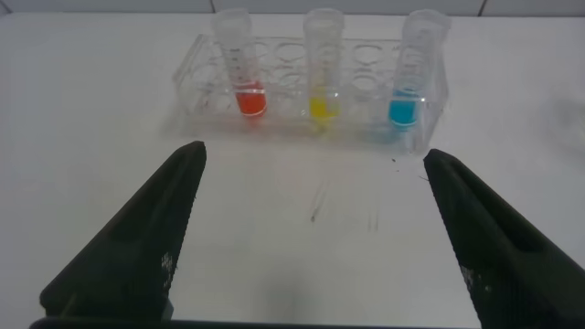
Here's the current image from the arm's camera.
| farther target (the spot at [379, 315], the spot at [121, 153]) | spot at [121, 153] |
| estimated depth of the spot at [46, 108] (meters) | 0.39 |
| the spot at [509, 222] z distance from camera (meters) | 0.08 |
| the spot at [15, 29] depth (from camera) (meters) | 0.52 |
| more distant of the spot at [295, 245] / the spot at [133, 206] | spot at [295, 245] |
